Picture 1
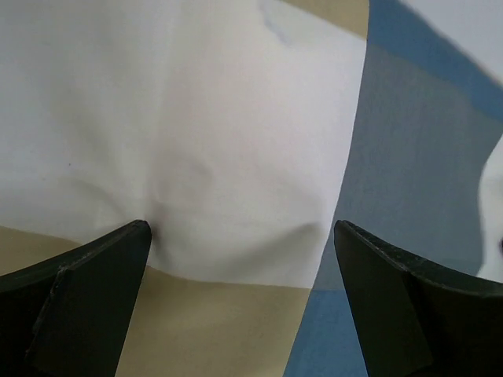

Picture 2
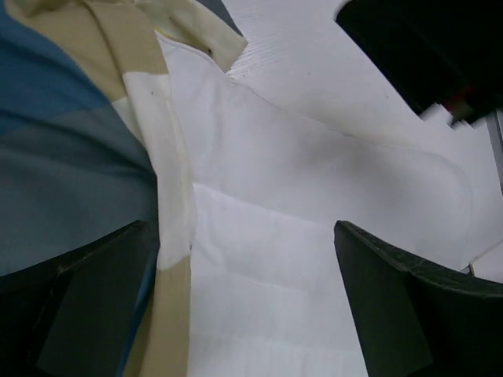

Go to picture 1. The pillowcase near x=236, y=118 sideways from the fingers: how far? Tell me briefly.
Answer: Estimate: 0.2 centimetres to the left.
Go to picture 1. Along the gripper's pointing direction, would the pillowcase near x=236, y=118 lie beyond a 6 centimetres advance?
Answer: No.
